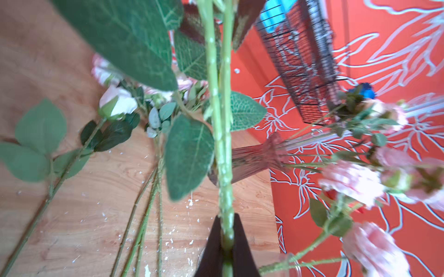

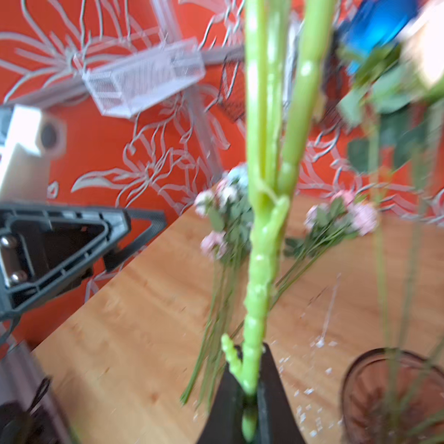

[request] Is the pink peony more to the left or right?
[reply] right
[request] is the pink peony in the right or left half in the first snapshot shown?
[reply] right
